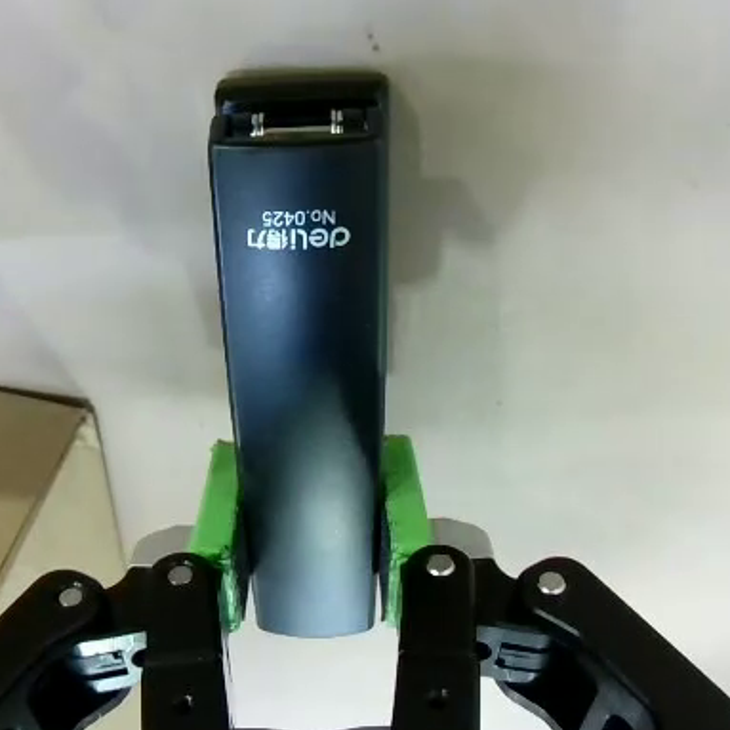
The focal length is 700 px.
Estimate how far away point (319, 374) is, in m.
0.117
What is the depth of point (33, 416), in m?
0.189
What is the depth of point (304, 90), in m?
0.111
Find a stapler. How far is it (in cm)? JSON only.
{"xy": [300, 321], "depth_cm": 11.3}
